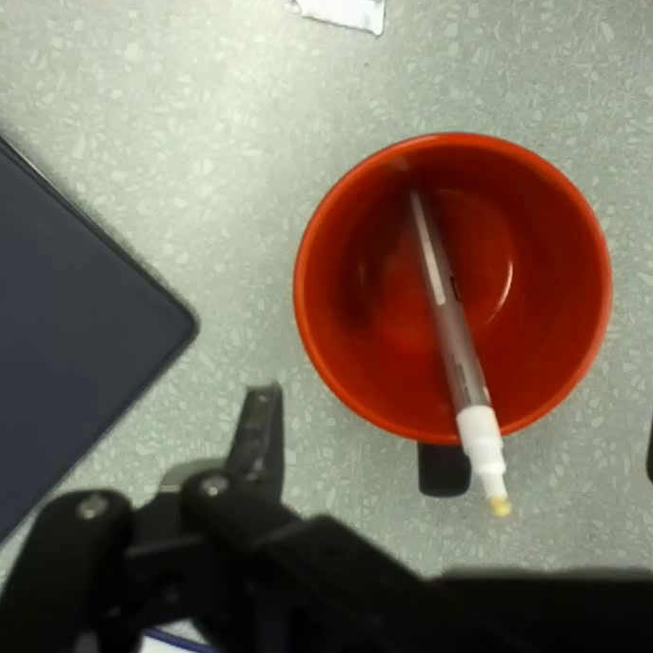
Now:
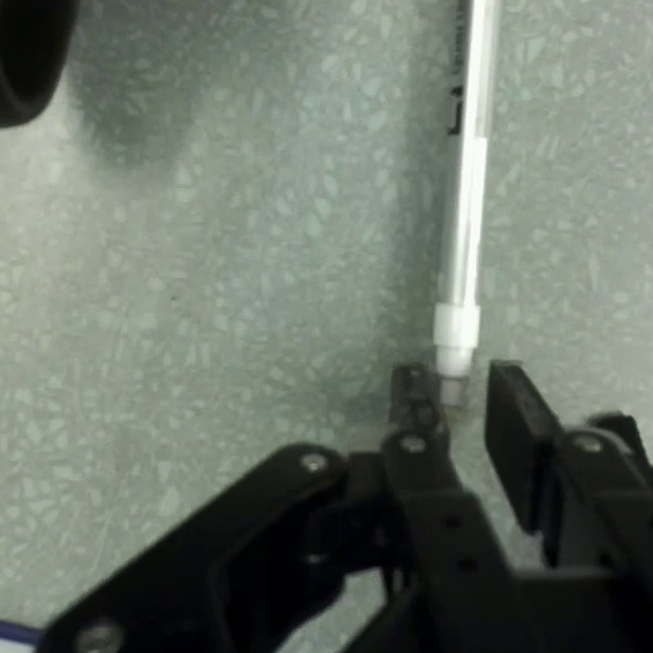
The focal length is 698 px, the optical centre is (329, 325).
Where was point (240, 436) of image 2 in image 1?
hidden
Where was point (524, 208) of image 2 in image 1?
out of view
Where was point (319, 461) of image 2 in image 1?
on the gripper
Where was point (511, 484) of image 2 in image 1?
on the gripper
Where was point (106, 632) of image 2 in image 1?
on the gripper
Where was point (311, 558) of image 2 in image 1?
on the gripper
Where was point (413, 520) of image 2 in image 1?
on the gripper
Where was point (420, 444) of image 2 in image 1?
on the gripper
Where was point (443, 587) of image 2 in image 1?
on the gripper
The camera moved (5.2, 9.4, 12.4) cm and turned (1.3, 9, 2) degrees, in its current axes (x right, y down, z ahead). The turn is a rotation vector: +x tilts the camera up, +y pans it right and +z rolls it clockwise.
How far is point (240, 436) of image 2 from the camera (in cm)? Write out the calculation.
Same point in image 1: hidden, so can't triangulate
Depth by eye: about 18.7 cm
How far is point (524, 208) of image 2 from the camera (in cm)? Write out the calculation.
Same point in image 1: out of view, so can't triangulate
Depth by eye: about 17.9 cm
